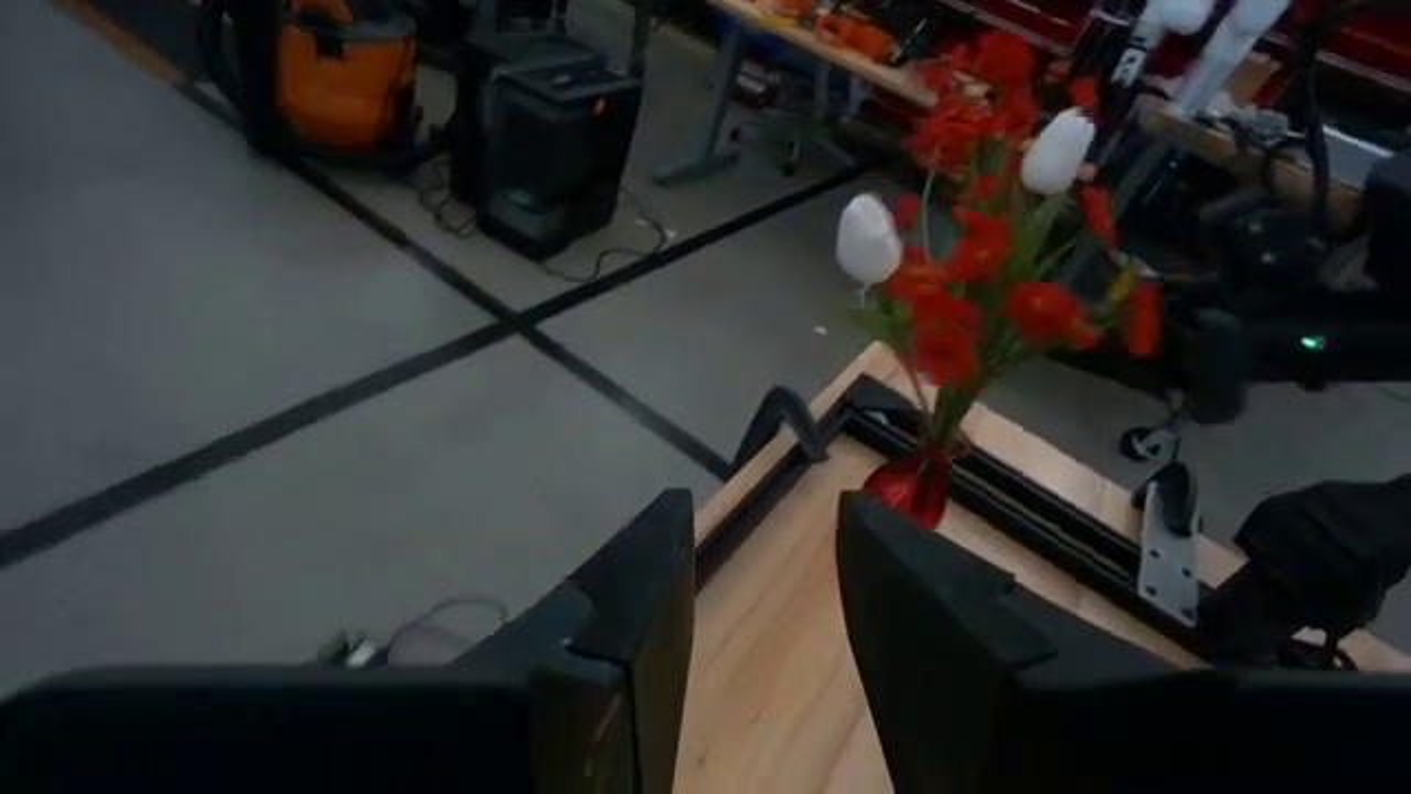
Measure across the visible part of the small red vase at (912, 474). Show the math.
Physical size ≈ 5.2 cm
Edges: (890, 461), (946, 496)
Apparent size = sqrt((946 - 890)^2 + (496 - 461)^2) = 66 px
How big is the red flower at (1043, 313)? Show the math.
Physical size ≈ 4.3 cm
Edges: (1006, 313), (1083, 313)
Apparent size = 1083 - 1006 = 77 px
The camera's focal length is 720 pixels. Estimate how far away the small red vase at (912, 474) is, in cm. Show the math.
Distance = focal length * physical size / apparent size = 720 * 5.2 / 66 = 56.7 cm
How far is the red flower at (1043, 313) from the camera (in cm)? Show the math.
Distance = focal length * physical size / apparent size = 720 * 4.3 / 77 = 40.2 cm
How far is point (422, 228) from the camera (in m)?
2.355
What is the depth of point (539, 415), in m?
1.843
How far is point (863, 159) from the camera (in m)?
4.237
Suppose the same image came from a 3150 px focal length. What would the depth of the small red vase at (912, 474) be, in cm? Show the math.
Distance = focal length * physical size / apparent size = 3150 * 5.2 / 66 = 248.2 cm
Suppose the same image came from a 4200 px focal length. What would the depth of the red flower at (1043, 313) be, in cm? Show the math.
Distance = focal length * physical size / apparent size = 4200 * 4.3 / 77 = 234.5 cm
